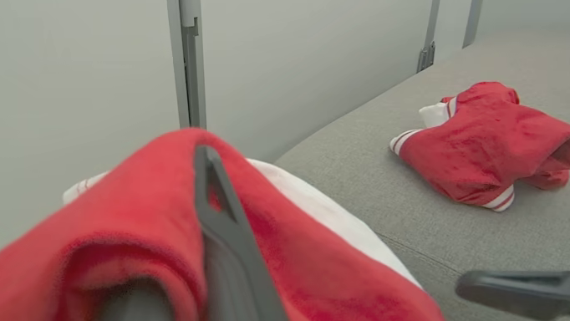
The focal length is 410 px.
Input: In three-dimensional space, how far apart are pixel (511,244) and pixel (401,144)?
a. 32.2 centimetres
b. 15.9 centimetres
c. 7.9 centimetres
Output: b. 15.9 centimetres
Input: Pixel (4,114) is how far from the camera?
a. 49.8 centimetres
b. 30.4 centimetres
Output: a. 49.8 centimetres
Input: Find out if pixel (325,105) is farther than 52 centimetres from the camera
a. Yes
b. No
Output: a. Yes
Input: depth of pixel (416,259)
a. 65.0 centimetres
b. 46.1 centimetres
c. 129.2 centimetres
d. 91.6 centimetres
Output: b. 46.1 centimetres
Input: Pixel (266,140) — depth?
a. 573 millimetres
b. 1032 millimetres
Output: b. 1032 millimetres
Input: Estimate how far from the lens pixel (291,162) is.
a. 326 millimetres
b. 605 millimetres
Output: b. 605 millimetres
